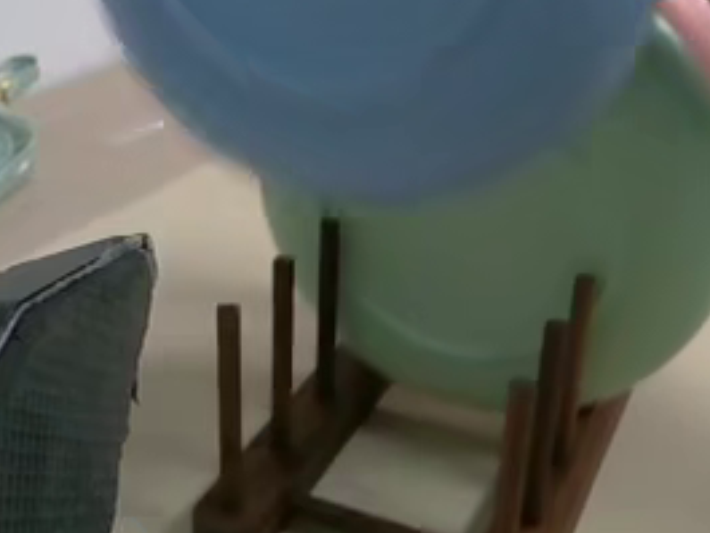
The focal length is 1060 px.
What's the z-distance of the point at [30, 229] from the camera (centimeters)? 60.7 cm
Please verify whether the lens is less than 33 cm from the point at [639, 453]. No
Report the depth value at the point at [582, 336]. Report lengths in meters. 0.377 m
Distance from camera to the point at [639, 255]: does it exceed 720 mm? No
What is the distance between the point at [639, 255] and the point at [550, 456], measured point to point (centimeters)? 7.8 cm
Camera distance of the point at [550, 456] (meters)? 0.364 m
